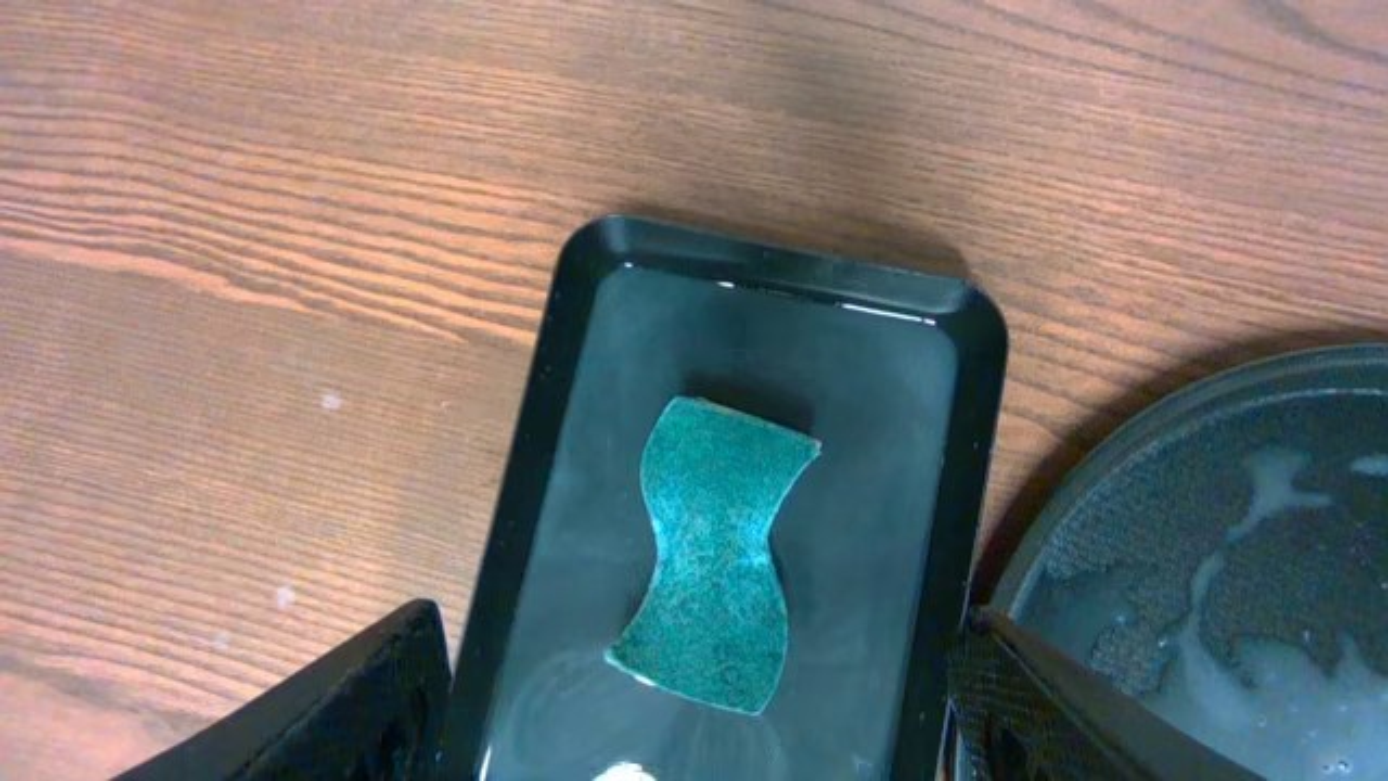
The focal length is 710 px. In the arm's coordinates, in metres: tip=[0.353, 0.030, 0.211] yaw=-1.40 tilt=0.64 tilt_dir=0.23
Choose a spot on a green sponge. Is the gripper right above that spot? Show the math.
Green sponge: pixel (716, 552)
Where the gripper would land: (713, 563)
Offset right in the picture: about 0.001 m
Offset up in the picture: about 0.005 m
Picture right, in the arm's axes = (cos(yaw), sin(yaw)) = (cos(-1.40), sin(-1.40)) = (0.170, -0.985)
Picture up, in the arm's axes = (-sin(yaw), cos(yaw)) = (0.985, 0.170)
Move = offset right * picture right + offset up * picture up = 0.001 * (0.170, -0.985) + 0.005 * (0.985, 0.170) = (0.005, 0.000) m
New position = tip + move = (0.353, 0.030) + (0.005, 0.000) = (0.358, 0.030) m
Distance to move = sqrt(0.005^2 + 0.000^2) = 0.005 m
Lined up (within 0.02 m)? 0.005 < 0.02, so yes
